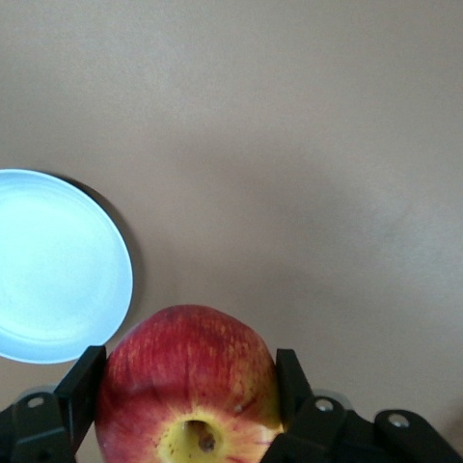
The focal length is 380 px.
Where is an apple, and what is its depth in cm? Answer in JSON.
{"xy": [188, 393], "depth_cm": 11.7}
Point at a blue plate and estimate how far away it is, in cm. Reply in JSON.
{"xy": [28, 265], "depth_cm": 37.4}
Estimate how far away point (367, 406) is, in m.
0.43
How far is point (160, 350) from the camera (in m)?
0.12
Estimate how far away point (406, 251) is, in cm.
37.4
